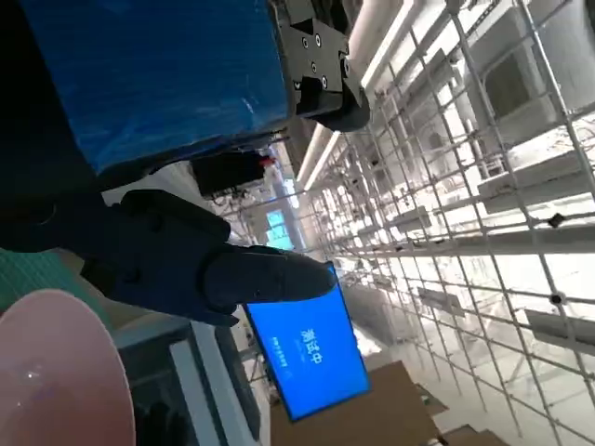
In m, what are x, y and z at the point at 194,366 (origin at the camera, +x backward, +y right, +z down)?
(-1.051, -0.294, 0.409)

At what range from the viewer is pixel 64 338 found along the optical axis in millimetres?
329

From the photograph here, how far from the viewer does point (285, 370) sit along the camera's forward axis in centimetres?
124.0

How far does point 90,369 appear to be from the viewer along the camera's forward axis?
33.7 centimetres

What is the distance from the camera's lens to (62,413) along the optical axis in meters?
0.319

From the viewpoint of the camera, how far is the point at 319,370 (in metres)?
1.264

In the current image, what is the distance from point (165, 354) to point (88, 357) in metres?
0.858

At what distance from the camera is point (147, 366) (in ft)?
3.688

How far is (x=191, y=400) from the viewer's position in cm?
103.7

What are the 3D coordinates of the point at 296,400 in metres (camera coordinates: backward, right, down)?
(-1.240, 0.000, 0.597)

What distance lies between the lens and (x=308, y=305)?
50.16 inches

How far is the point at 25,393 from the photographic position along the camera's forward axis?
1.015 ft

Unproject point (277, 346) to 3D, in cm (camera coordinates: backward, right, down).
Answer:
(-124.1, -6.4, 41.2)
